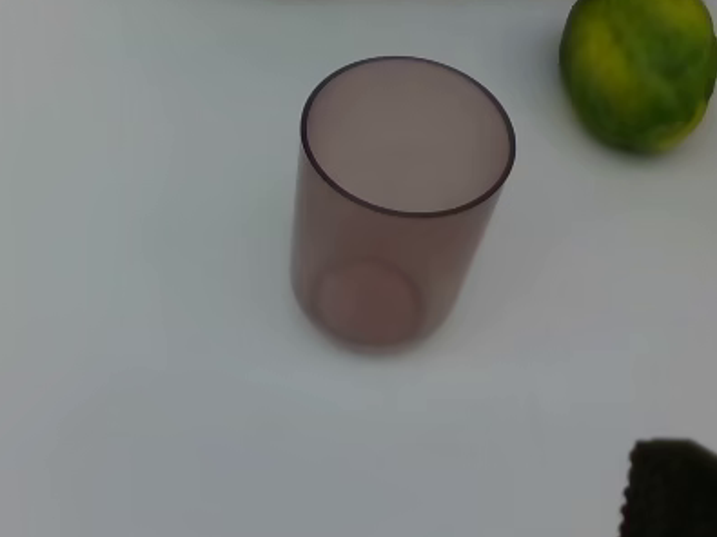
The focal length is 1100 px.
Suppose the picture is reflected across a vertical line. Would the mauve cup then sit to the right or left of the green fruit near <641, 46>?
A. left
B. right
B. right
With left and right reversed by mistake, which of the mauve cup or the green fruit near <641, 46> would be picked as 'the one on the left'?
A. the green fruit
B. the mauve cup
A. the green fruit
